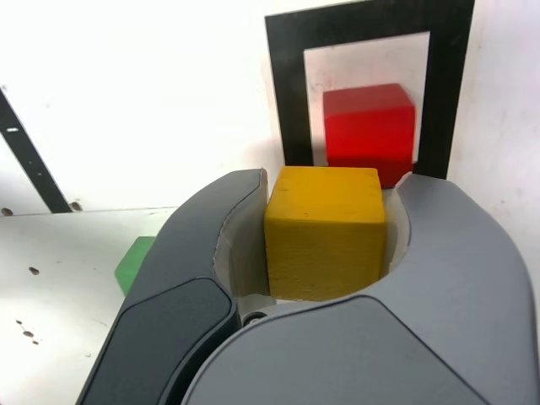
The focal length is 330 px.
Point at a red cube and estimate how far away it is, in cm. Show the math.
Position in the image: (371, 131)
Edge pixels: (324, 137), (415, 134)
Size in the image = √((415 - 324)² + (137 - 134)²) = 91 px
True size ≈ 4.0 cm
Distance = focal length · true size / size in the image = 330 · 4.0 / 91 = 14.5 cm
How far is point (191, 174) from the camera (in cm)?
22.1
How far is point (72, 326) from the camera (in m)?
0.343
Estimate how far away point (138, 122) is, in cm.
20.4
